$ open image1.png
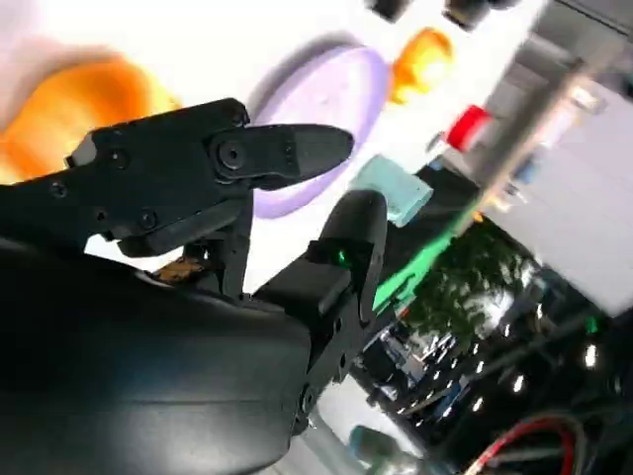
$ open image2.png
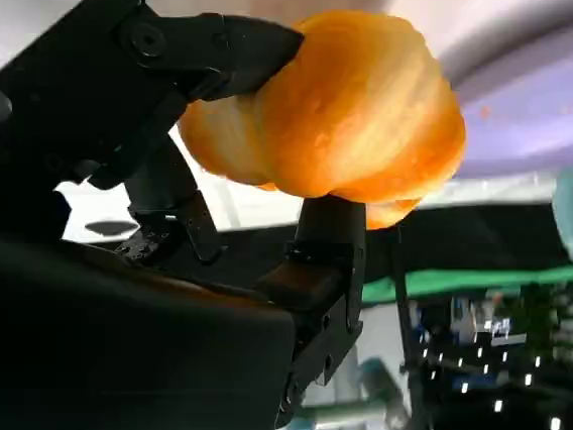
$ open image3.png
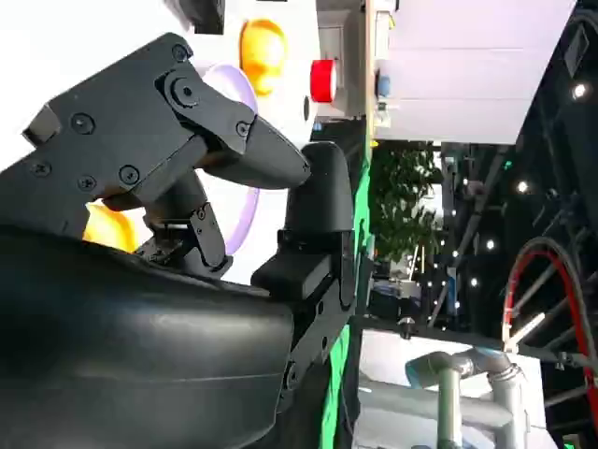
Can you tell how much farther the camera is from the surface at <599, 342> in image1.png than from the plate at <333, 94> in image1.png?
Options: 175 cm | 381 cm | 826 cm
381 cm
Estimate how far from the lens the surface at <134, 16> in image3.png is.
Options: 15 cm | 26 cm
26 cm
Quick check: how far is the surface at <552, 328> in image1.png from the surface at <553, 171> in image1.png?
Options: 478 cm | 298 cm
298 cm
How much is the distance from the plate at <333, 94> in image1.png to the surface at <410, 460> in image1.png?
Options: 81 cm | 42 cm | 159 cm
159 cm
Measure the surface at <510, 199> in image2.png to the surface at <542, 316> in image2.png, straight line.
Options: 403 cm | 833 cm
403 cm
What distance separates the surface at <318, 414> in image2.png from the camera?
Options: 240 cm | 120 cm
120 cm
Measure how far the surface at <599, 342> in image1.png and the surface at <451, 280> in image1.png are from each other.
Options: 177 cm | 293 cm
177 cm
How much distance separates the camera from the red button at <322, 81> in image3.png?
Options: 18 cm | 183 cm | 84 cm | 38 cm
84 cm
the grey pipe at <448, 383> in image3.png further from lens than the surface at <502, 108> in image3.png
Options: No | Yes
No
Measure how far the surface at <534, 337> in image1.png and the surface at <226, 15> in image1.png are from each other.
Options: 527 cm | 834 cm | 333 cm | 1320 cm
527 cm
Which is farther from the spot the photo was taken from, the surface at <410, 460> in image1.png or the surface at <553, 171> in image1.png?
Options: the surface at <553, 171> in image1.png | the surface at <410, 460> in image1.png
the surface at <553, 171> in image1.png
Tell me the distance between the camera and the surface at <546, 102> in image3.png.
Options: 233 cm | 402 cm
402 cm
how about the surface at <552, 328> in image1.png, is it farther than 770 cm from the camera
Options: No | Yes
No
